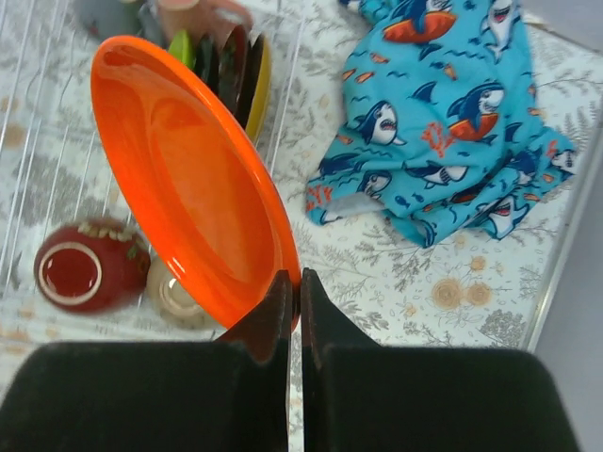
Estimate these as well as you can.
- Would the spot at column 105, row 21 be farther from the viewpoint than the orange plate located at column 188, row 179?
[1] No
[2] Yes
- [2] Yes
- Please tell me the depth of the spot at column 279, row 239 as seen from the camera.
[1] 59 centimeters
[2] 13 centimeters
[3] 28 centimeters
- [2] 13 centimeters
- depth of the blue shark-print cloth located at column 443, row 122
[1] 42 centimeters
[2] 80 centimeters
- [1] 42 centimeters
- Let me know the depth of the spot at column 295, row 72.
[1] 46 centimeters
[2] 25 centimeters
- [1] 46 centimeters
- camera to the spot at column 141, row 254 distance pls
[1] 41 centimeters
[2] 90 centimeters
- [1] 41 centimeters
